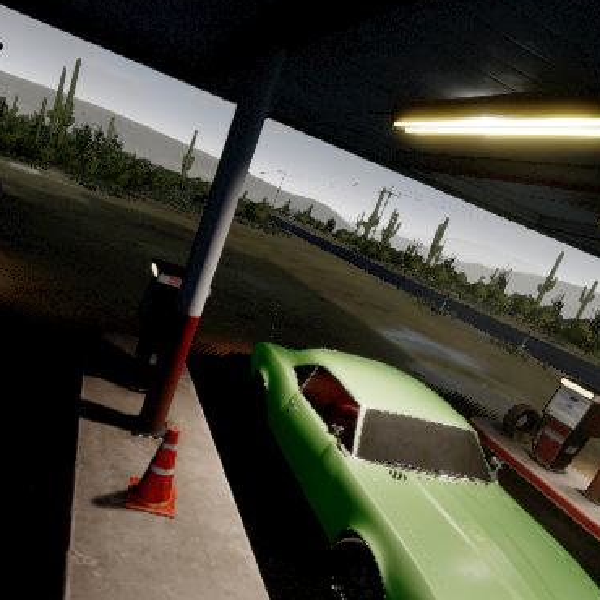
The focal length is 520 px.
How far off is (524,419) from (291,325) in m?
6.06

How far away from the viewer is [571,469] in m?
9.64

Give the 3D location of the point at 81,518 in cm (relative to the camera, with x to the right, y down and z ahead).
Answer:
(-168, 167, 373)

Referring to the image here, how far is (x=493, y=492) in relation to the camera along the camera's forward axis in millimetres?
5177

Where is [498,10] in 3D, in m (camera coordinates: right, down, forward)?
(1.10, -1.62, 3.19)

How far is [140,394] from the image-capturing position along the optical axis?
6.05 metres

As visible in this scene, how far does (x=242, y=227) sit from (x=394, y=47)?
1445 inches

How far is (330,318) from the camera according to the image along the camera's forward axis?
1617 cm

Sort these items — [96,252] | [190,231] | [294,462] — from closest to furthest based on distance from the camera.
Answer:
[294,462] → [96,252] → [190,231]

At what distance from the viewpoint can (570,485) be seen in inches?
344

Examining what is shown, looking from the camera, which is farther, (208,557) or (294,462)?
(294,462)

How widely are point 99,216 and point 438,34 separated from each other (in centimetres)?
1881

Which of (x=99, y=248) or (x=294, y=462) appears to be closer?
(x=294, y=462)

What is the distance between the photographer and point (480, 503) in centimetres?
481

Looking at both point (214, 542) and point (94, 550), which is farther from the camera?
point (214, 542)

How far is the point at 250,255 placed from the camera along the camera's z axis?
25252 mm

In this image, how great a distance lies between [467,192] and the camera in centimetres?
1028

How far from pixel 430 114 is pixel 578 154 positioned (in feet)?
5.02

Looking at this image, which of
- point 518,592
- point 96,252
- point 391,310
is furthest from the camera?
point 391,310

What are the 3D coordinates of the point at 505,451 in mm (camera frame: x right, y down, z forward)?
(3598, 2710, 9343)

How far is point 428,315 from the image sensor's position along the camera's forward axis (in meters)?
26.1

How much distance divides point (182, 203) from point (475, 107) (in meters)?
39.5

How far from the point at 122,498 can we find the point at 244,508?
1.34 m
